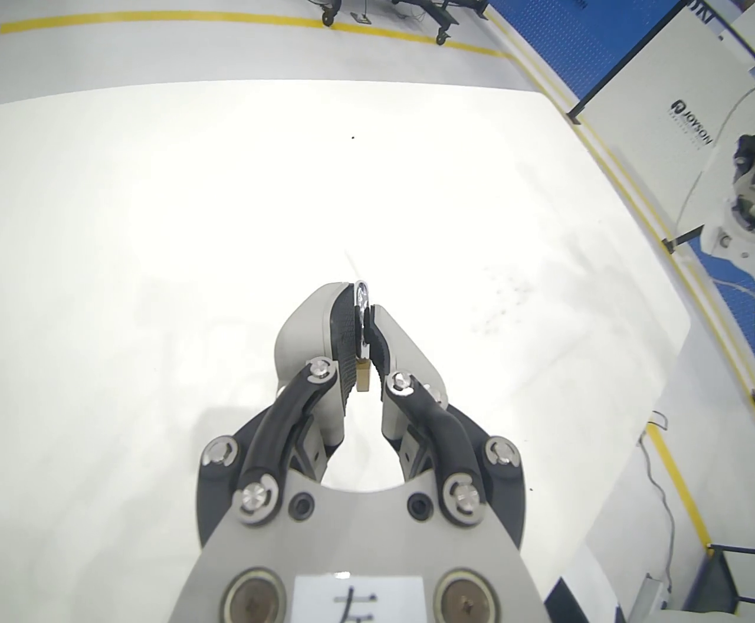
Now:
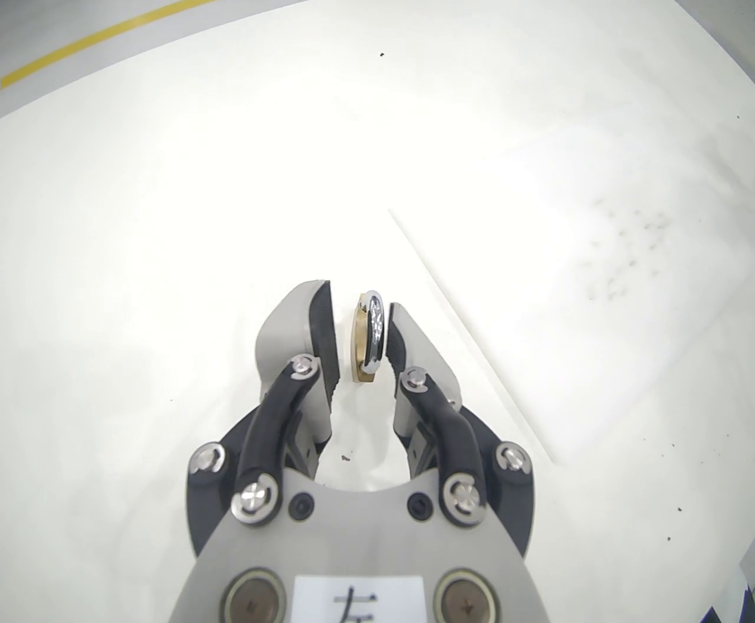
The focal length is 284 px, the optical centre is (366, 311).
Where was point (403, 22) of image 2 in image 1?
[370, 117]
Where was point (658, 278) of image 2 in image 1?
[520, 325]
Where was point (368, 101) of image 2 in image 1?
[338, 170]
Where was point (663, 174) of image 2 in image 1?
[532, 256]
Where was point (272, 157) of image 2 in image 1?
[261, 195]
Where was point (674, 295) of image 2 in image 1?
[530, 337]
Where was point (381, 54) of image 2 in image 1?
[351, 137]
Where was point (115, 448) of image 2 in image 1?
[91, 406]
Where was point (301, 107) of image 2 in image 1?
[288, 162]
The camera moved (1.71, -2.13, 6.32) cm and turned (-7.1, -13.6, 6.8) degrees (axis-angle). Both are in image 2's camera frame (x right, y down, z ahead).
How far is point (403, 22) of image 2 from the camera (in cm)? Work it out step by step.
In image 1: (370, 117)
Lens distortion: too large to triangulate
Estimated depth ≈ 24.5 cm
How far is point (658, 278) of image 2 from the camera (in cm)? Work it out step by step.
In image 1: (520, 325)
Lens distortion: too large to triangulate
Estimated depth ≈ 21.0 cm
